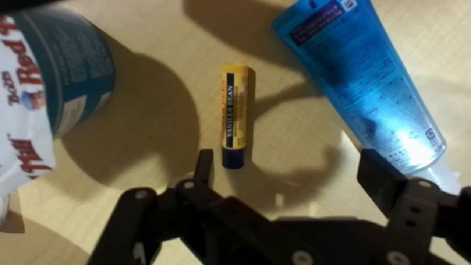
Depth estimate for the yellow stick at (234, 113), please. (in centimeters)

16.5 cm

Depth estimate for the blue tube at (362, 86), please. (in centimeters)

15.5 cm

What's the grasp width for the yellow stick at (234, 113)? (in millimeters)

15 mm

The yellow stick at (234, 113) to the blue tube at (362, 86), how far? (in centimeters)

7.6 cm

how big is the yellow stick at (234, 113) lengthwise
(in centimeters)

6.7 cm

